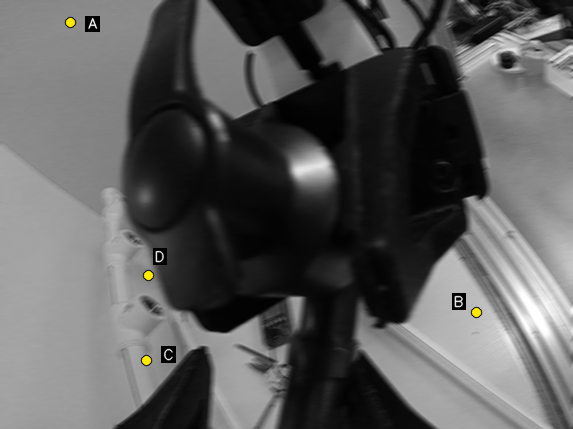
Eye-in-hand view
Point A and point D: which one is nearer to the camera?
point A
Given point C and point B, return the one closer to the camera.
point C
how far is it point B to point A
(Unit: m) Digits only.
0.952
